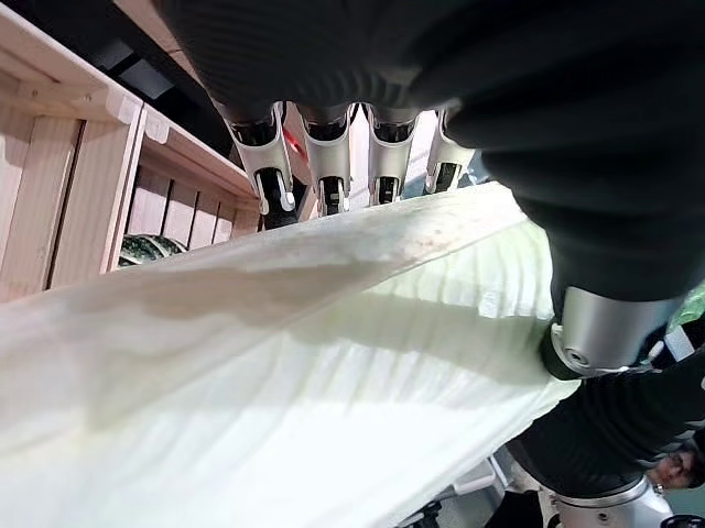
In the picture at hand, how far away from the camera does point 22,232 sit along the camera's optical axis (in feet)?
1.38

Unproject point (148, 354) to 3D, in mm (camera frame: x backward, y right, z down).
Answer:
(-70, -43, 14)

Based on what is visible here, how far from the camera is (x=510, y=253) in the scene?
10.7cm

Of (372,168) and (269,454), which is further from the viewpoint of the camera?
(372,168)

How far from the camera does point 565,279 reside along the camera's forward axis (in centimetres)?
8.0

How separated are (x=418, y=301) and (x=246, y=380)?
4.6 centimetres

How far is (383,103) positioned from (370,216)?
1.53 inches

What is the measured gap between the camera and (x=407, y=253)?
97 mm

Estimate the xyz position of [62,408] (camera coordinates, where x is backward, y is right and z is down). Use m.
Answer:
(-0.061, -0.053, 0.022)

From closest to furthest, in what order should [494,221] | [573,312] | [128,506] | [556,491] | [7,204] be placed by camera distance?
1. [128,506]
2. [573,312]
3. [494,221]
4. [556,491]
5. [7,204]

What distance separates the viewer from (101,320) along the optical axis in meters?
0.07

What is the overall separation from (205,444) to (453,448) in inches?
2.48

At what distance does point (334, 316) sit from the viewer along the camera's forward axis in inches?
3.24

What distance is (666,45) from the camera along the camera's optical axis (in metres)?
0.04

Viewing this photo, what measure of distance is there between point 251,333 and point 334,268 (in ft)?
0.09

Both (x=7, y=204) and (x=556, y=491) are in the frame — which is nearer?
(x=556, y=491)

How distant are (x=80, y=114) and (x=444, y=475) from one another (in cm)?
55.0

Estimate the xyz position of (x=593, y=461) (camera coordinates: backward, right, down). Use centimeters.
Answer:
(-17.4, 11.6, 8.9)

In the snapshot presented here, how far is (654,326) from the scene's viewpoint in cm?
7.3

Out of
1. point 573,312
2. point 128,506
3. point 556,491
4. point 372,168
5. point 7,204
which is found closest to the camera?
point 128,506

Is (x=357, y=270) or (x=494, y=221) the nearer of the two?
(x=357, y=270)

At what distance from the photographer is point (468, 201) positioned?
4.83 inches

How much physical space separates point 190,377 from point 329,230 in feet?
0.18
